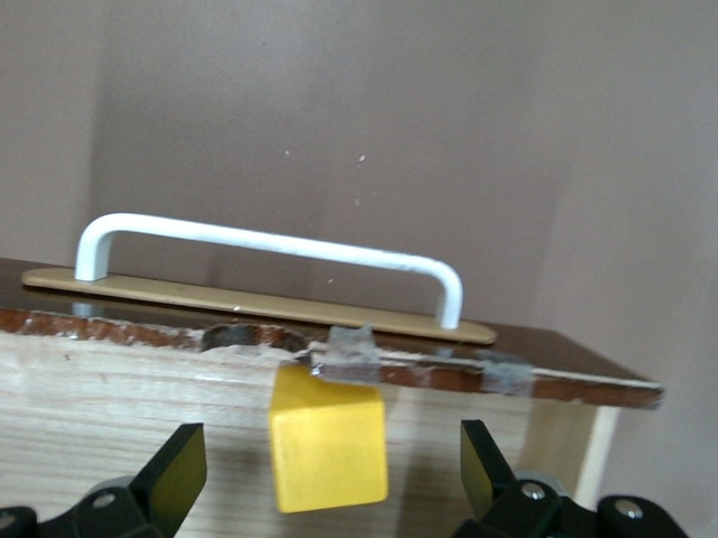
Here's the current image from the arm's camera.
the surface at (346, 96)/the surface at (222, 381) closer to camera	The surface at (222, 381).
the surface at (552, 321) depth from viewpoint	0.369 m.
the surface at (374, 256) or the surface at (303, 98) in front	The surface at (374, 256).
real distance the surface at (374, 256) to the surface at (346, 96)	0.175 m.
nearer of the surface at (98, 164) and the surface at (198, 337)	The surface at (198, 337).
